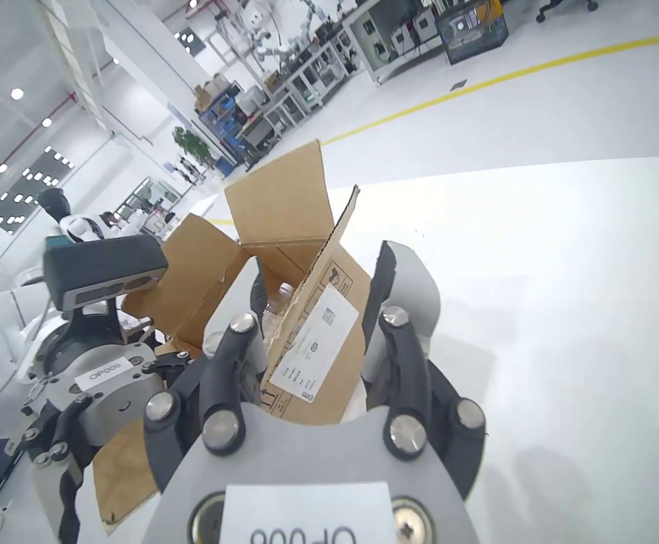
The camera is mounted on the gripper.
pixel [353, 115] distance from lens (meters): 3.2
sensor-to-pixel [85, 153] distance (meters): 6.0
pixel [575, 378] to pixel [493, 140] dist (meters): 1.6
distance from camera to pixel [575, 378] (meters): 0.2
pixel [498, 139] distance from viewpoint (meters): 1.3
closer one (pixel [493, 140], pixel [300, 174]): pixel [300, 174]
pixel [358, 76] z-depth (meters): 4.4
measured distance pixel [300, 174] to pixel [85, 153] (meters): 8.7
